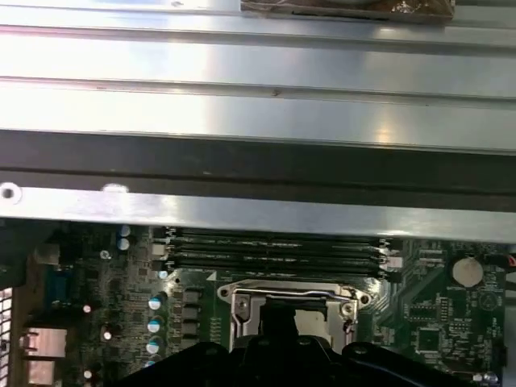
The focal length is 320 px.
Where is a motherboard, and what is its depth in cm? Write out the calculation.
Position in the image: (142, 293)
Endpoints: (45, 304), (503, 311)
Size in pixels = sqrt((503 - 45)**2 + (311 - 304)**2) = 458 px
True size ~ 30.3 cm
Depth = focal length * true size / size in pixels = 320 * 30.3 / 458 = 21.2 cm
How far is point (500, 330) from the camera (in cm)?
21.4
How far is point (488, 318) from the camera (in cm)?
21.4
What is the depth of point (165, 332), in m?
0.213
